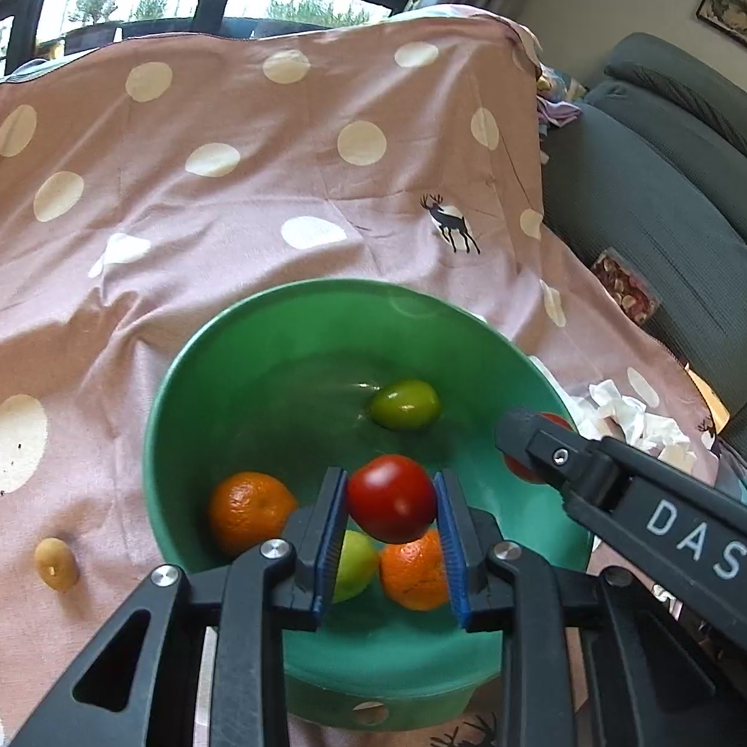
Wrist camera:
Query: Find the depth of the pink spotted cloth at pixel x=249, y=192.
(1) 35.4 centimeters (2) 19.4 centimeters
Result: 1
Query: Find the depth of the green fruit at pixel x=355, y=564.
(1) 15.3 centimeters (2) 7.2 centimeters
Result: 1
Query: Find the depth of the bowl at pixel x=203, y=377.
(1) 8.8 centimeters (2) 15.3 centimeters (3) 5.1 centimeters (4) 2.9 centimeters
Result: 2
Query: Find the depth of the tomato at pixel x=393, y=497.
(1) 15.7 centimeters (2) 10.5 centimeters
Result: 2
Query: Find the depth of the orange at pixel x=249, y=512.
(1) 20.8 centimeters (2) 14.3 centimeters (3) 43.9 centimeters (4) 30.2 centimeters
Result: 2
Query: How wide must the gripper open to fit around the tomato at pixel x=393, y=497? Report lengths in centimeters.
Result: 2.7 centimeters
